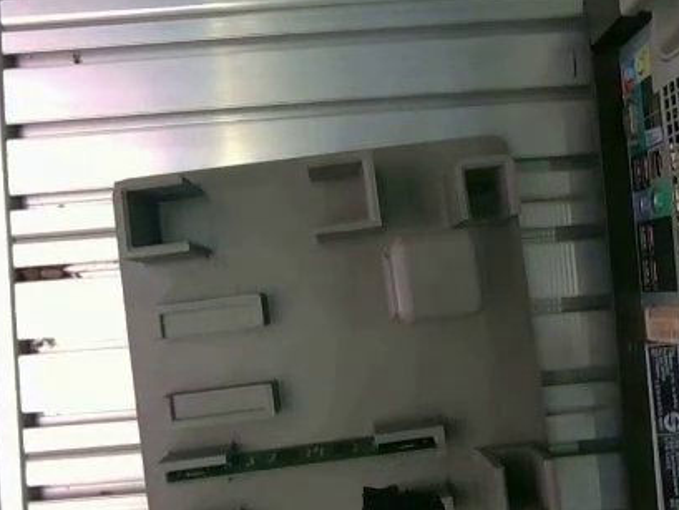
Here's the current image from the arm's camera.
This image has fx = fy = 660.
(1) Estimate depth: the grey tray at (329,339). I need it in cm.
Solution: around 35.1 centimetres
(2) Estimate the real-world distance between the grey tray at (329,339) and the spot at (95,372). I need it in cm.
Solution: around 12.9 centimetres
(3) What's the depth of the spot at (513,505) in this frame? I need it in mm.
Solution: around 321 millimetres
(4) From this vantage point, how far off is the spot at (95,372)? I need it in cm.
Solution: around 36.0 centimetres
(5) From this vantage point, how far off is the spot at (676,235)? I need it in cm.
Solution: around 30.3 centimetres
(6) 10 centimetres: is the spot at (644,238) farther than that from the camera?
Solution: yep
